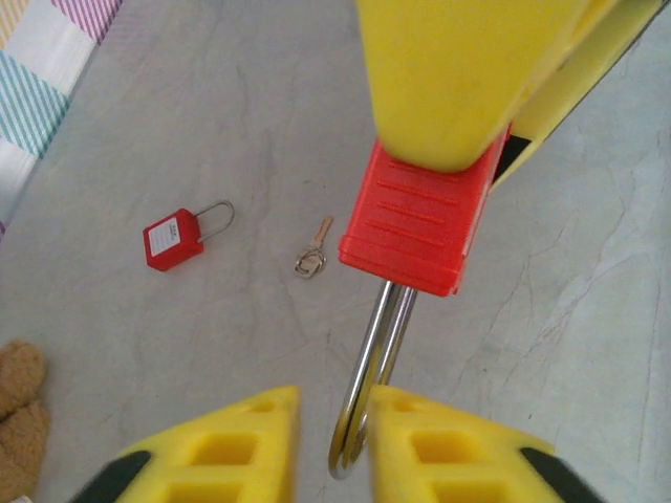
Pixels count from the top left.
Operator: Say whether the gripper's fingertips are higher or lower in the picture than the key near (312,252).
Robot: Lower
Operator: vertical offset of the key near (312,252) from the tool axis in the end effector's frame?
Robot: Down 0.066 m
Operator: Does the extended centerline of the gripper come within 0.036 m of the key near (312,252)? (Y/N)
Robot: N
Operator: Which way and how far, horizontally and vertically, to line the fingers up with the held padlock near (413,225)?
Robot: Right 0.013 m, up 0.046 m
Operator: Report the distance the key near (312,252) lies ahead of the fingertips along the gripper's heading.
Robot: 0.217 m
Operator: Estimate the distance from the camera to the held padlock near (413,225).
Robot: 0.068 m
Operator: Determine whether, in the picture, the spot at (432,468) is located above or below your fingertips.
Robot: Below
